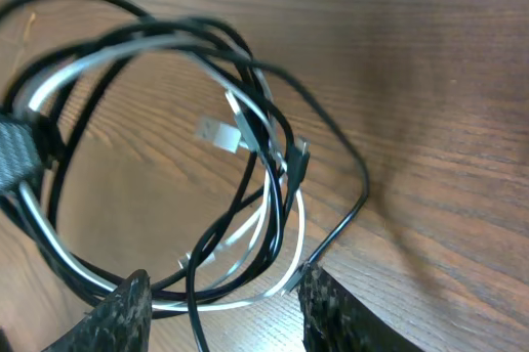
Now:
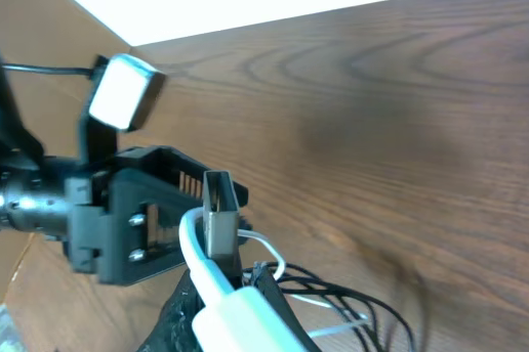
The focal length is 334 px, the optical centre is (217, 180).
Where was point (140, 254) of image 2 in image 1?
moved
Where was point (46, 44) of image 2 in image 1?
out of view
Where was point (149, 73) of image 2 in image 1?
moved
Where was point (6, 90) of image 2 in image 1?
moved
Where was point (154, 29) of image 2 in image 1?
out of view
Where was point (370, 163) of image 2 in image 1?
[324, 106]
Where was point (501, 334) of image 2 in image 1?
[480, 350]
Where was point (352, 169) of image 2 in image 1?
[300, 116]
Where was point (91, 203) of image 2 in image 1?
moved
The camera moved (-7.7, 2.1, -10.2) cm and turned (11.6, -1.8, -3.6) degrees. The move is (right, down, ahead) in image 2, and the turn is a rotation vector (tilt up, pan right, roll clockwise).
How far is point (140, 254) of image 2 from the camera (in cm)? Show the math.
Same point in image 1: it moved, so can't triangulate
Estimated depth: about 18.6 cm
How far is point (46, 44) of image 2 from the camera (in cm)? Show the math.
Same point in image 1: out of view, so can't triangulate
Estimated depth: about 84.3 cm
